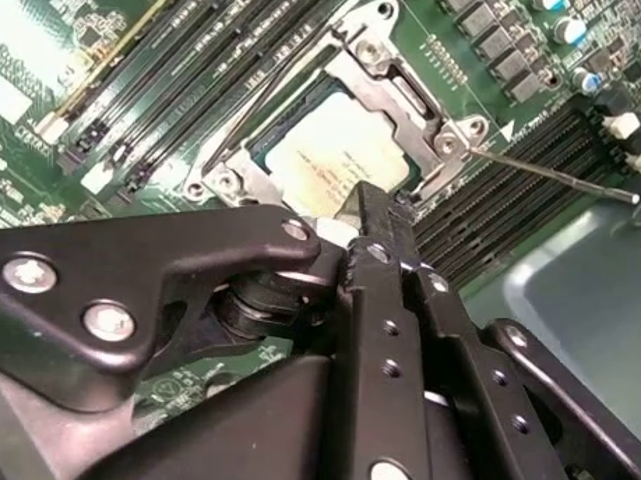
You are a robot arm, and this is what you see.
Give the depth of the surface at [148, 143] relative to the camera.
Depth: 0.199 meters.
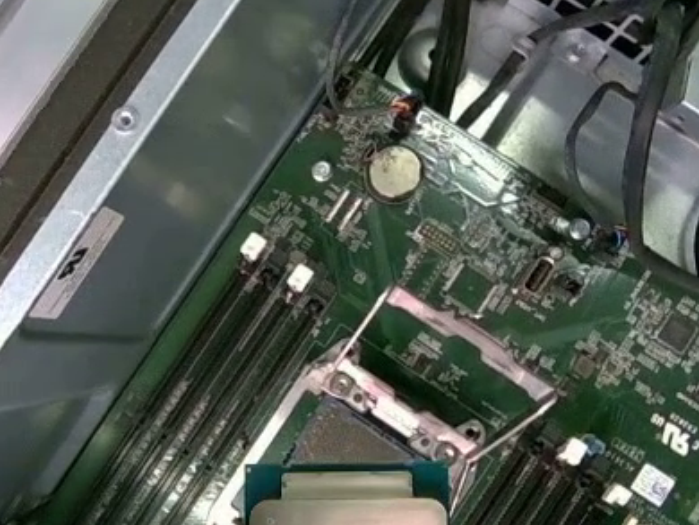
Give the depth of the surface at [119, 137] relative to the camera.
Depth: 0.126 meters.
